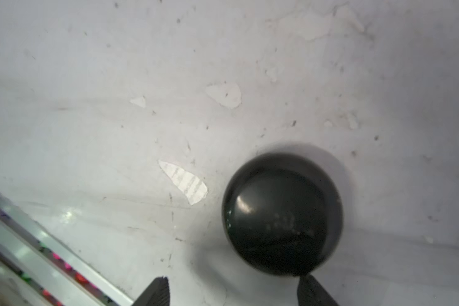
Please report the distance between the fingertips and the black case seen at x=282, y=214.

0.041 m

